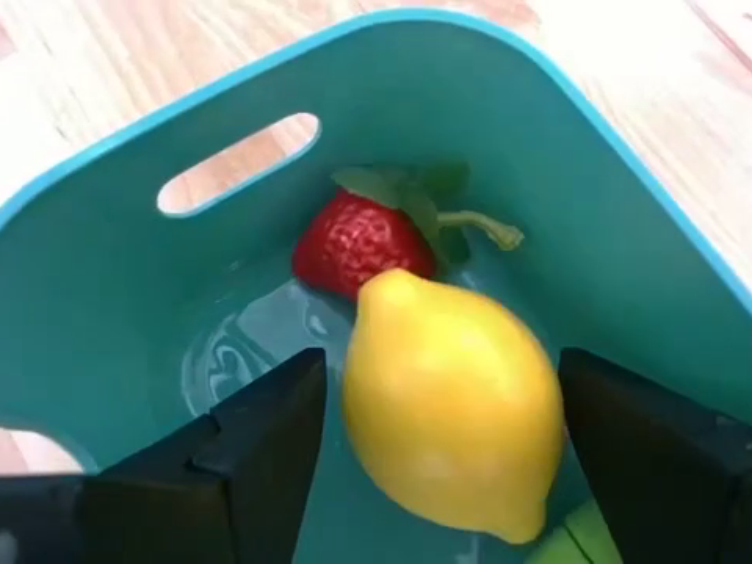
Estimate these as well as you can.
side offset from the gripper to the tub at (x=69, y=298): Left: 6.9 cm.
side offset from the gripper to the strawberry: Left: 2.2 cm.
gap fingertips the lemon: 1.8 cm.
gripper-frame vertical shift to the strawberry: Up: 2.4 cm.
